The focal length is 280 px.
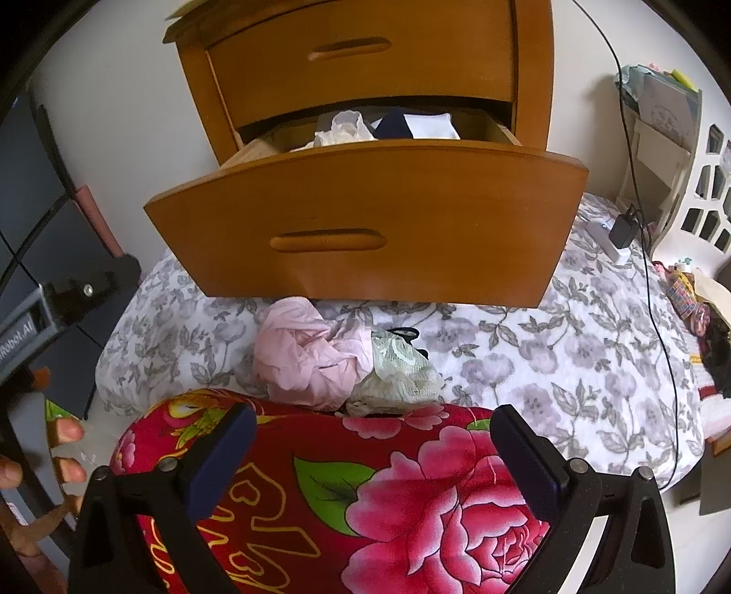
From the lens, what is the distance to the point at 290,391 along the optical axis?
239mm

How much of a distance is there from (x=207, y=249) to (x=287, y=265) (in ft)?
0.29

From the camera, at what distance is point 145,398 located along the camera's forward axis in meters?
0.37

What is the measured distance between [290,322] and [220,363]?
23.3 centimetres

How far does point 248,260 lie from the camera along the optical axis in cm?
24.5

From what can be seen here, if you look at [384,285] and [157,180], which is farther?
[157,180]

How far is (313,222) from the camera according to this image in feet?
0.66

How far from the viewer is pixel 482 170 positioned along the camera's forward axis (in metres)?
0.14

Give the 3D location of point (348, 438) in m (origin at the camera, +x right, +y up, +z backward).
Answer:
(-0.013, -0.068, -0.154)

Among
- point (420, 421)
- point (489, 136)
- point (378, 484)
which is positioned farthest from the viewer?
point (489, 136)

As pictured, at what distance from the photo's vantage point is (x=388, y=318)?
0.40 m

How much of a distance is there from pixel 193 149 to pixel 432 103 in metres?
0.87

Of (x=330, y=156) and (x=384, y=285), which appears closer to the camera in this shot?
(x=330, y=156)

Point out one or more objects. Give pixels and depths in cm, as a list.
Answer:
- pink underwear (306, 357): 24.4 cm
- red flowered cover (365, 494): 12.7 cm
- drawer (365, 220): 19.2 cm

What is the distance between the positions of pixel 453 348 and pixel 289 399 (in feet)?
0.71

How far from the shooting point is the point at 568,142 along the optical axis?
47.5 cm

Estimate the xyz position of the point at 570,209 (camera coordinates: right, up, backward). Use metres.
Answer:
(0.137, 0.077, -0.146)

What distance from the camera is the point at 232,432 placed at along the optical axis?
87mm
